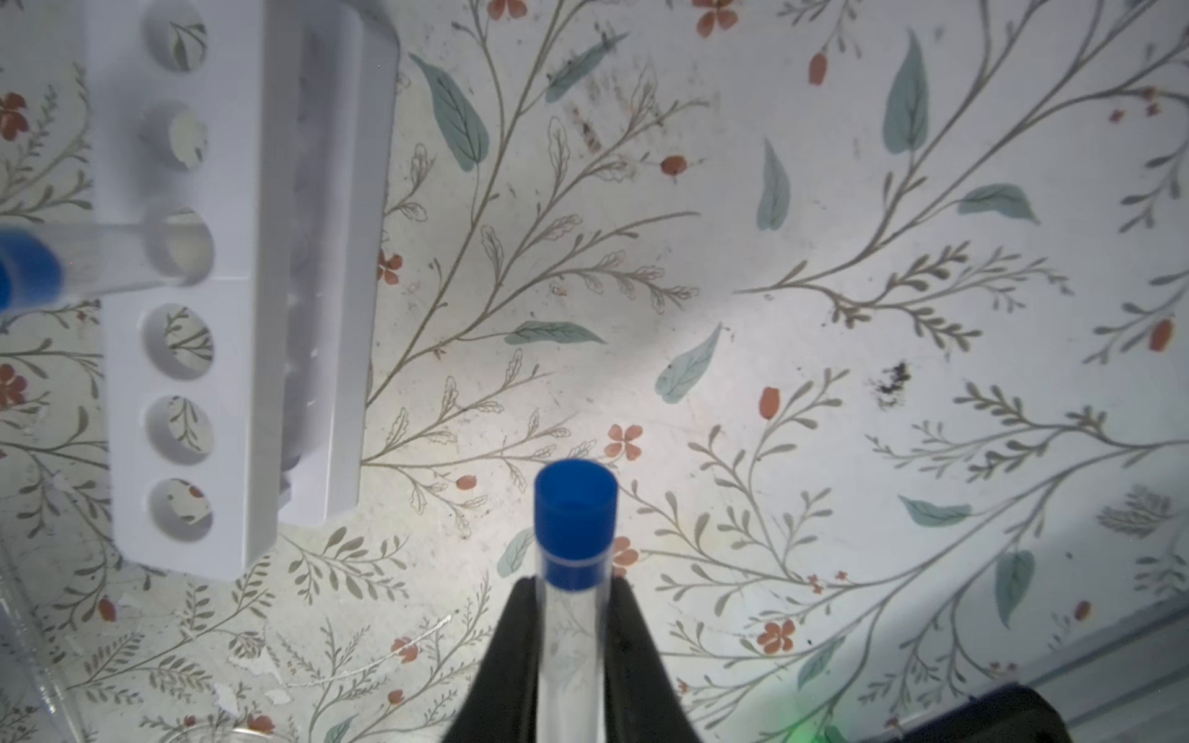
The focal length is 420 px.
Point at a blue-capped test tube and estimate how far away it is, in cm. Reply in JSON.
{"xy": [576, 483], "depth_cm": 7.3}
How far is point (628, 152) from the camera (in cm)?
13.4
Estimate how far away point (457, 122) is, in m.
0.133
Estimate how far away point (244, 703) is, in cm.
18.7
